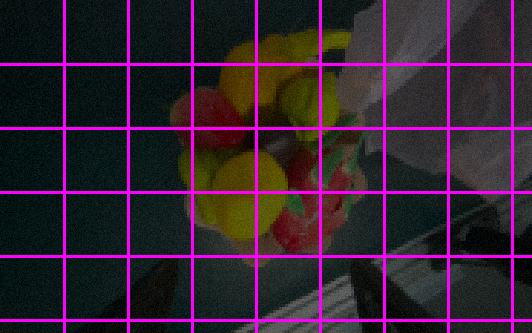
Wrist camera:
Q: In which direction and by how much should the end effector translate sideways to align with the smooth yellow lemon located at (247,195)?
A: left 1.4 centimeters
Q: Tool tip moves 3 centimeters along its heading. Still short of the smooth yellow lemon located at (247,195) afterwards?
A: yes
